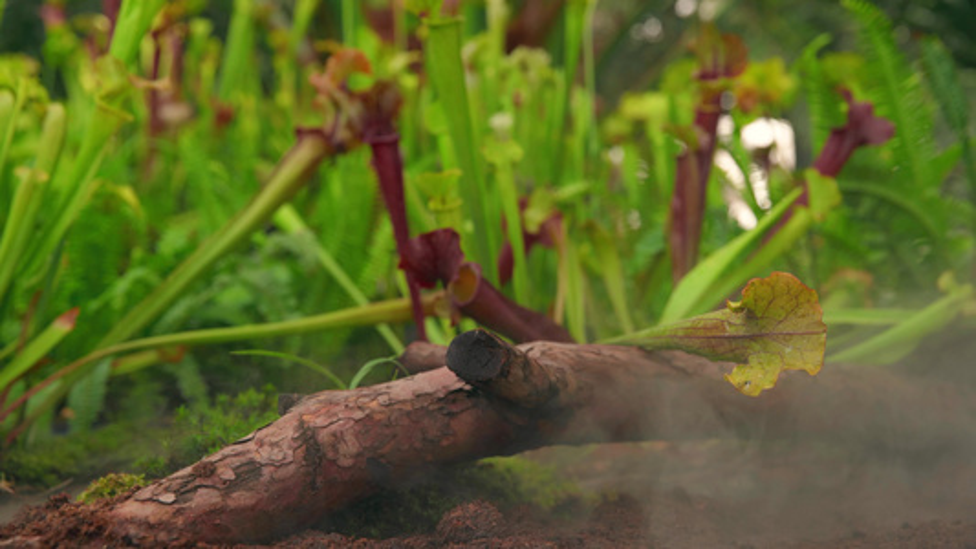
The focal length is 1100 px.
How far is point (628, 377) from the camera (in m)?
0.597
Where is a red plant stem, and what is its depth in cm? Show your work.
Position in the image: (396, 211)
Endpoints: (381, 134), (422, 339)
Apparent size = √((422 - 381)² + (339 - 134)²) = 209 px
True size ≈ 12.2 cm
Depth = focal length × true size / apparent size = 1100 × 12.2 / 209 = 64.2 cm
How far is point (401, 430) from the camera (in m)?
0.532
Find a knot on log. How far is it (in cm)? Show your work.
Position in the image: (508, 370)
Endpoints: (447, 348), (572, 394)
Apparent size = √((572 - 447)² + (394 - 348)²) = 133 px
True size ≈ 6.1 cm
Depth = focal length × true size / apparent size = 1100 × 6.1 / 133 = 50.5 cm
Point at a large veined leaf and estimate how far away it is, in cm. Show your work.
Position in the image: (753, 333)
Endpoints: (614, 341), (826, 326)
Apparent size = √((826 - 614)² + (341 - 326)²) = 213 px
True size ≈ 10.1 cm
Depth = focal length × true size / apparent size = 1100 × 10.1 / 213 = 52.2 cm
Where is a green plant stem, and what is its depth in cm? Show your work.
Position in the image: (462, 134)
Endpoints: (438, 21), (493, 280)
Apparent size = √((493 - 438)² + (280 - 21)²) = 265 px
True size ≈ 15.8 cm
Depth = focal length × true size / apparent size = 1100 × 15.8 / 265 = 65.6 cm
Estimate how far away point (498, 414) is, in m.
0.545
